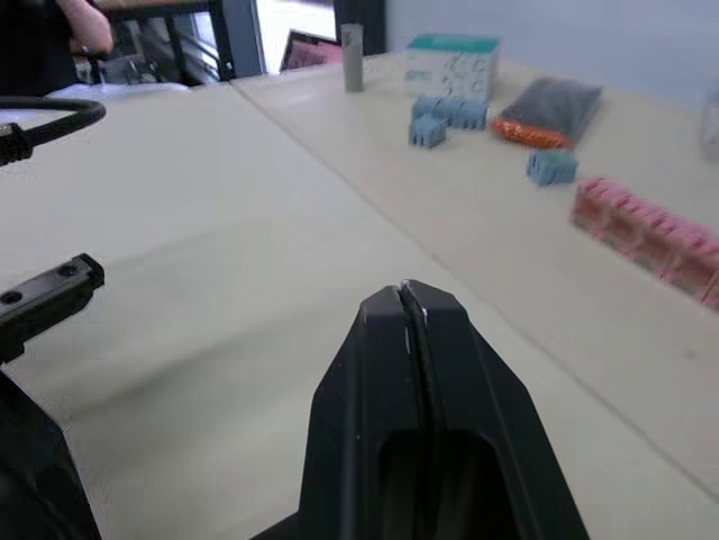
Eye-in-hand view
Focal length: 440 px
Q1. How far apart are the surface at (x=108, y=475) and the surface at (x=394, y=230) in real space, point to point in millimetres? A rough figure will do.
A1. 200 millimetres

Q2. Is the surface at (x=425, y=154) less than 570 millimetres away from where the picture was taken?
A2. yes

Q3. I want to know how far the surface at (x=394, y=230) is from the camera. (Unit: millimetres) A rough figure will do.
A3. 287 millimetres

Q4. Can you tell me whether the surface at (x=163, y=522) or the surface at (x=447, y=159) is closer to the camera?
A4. the surface at (x=163, y=522)

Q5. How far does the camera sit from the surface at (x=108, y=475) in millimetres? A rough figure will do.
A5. 157 millimetres

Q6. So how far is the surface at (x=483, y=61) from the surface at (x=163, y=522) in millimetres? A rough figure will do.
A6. 481 millimetres

